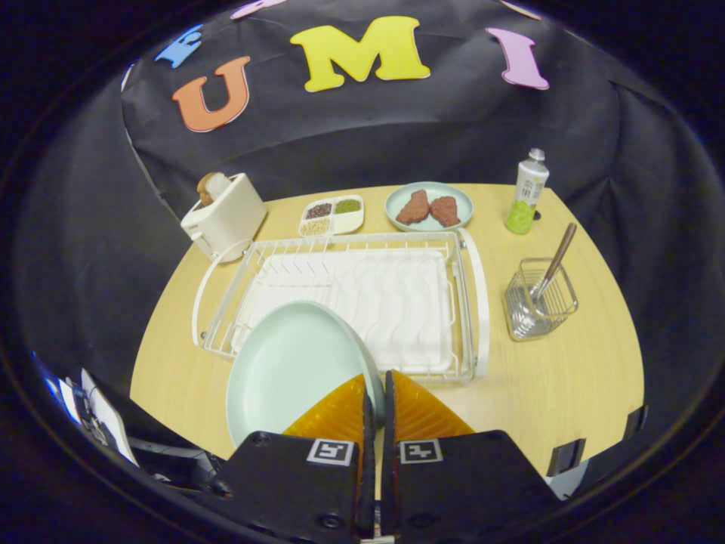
1. In three-dimensional space, how far apart are the green-and-white bottle at (527,191) and the white toaster at (223,215)? [m] Round it. Leave out the unit.
0.64
2. Which of these is closer to the viewer: the wooden-handled spoon at (556,261) or the dish rack at (344,302)?
wooden-handled spoon
3. Is the distance from the camera to the green-and-white bottle at (527,191) greater than the distance to the matt wood-grain bench at (556,378)? Write 1 for yes and 0 for no.
1
4. Is the white toaster at (223,215) nearer the camera than the surface at (223,421), or is it the reverse?
surface at (223,421)
5. Of the bread slice at (212,187) and the surface at (225,426), which has the smaller depth?
surface at (225,426)
6. The surface at (424,323) — depth? [m] Round it. Leave out the unit.
0.34
7. Quick one: the surface at (550,244) nearer the lens than the surface at (513,382)? Write 1 for yes and 0 for no.
0
